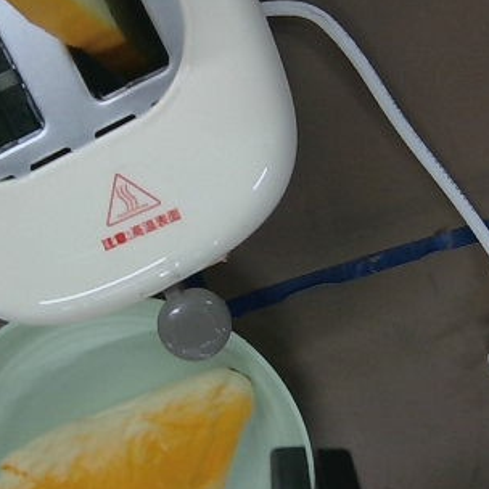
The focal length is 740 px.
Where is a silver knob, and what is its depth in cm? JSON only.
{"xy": [195, 322], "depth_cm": 24.8}
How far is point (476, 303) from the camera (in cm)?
38.9
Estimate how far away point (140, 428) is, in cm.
35.4
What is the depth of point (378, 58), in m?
0.370
